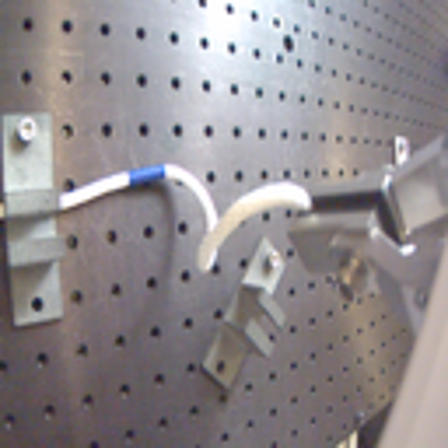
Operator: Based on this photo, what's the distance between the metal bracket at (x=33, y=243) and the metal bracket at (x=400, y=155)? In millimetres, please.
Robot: 405
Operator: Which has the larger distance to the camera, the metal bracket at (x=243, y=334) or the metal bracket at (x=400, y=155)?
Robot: metal bracket at (x=400, y=155)
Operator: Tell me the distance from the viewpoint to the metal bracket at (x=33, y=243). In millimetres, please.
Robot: 177
